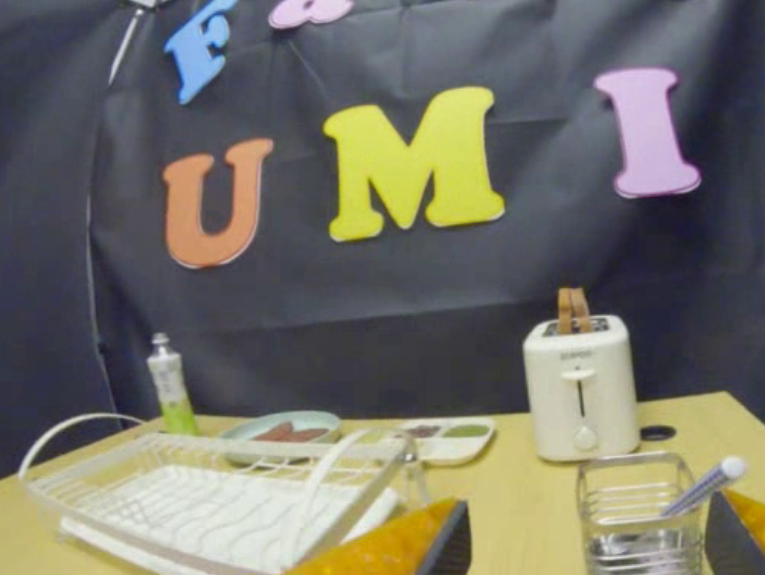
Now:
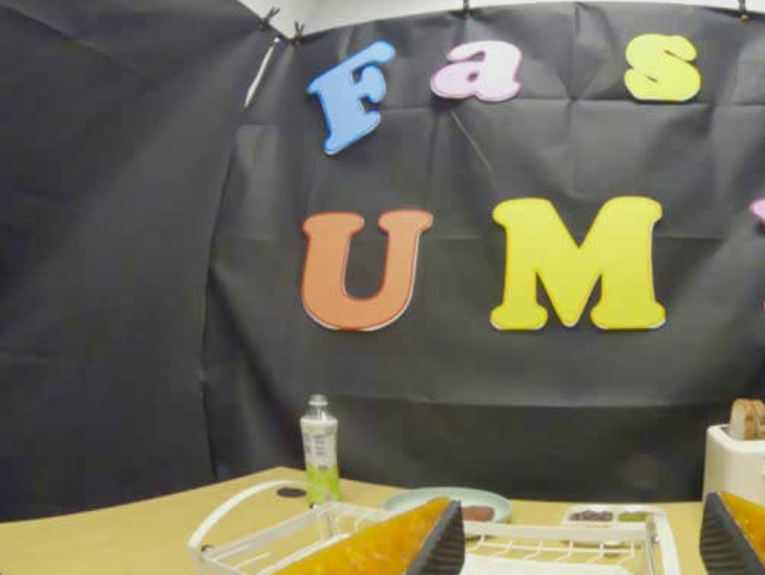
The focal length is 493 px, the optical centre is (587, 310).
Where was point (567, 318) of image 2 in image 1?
[403, 220]
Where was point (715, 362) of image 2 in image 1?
[563, 250]
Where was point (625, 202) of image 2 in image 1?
[454, 93]
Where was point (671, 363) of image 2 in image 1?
[516, 256]
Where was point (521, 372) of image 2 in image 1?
[365, 284]
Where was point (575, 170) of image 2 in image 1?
[404, 71]
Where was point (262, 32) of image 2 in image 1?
[124, 8]
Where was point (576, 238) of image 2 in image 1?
[406, 137]
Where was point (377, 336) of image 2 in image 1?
[232, 268]
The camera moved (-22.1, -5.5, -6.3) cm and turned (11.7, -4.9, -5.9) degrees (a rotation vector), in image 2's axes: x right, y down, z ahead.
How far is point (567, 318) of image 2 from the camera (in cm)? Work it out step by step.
Match in image 1: (403, 220)
Lens distortion: too large to triangulate
Estimated depth ≈ 96.9 cm
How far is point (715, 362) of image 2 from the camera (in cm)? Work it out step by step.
Match in image 1: (563, 250)
Lens distortion: too large to triangulate
Estimated depth ≈ 94.8 cm
